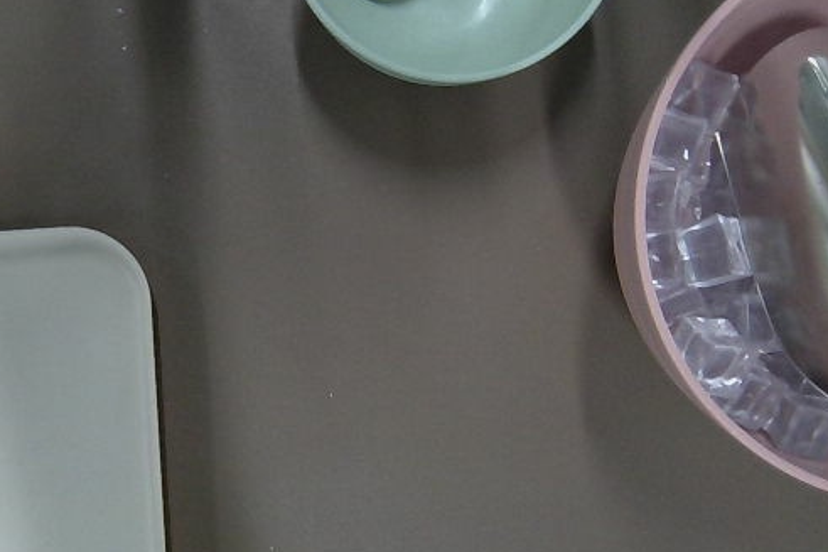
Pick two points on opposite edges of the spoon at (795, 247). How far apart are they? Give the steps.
True size ≈ 12.5 cm
Edge pixels: (795, 36), (795, 365)
Size in the image = 365 − 36 = 329 px
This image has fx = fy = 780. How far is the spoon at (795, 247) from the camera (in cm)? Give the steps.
Depth = focal length × true size / size in the image = 780 × 12.5 / 329 = 29.6 cm
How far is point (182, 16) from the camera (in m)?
0.36
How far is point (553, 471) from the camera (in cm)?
35.7
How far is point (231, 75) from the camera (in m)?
0.36
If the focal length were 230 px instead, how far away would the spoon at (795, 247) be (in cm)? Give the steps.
Depth = focal length × true size / size in the image = 230 × 12.5 / 329 = 8.7 cm
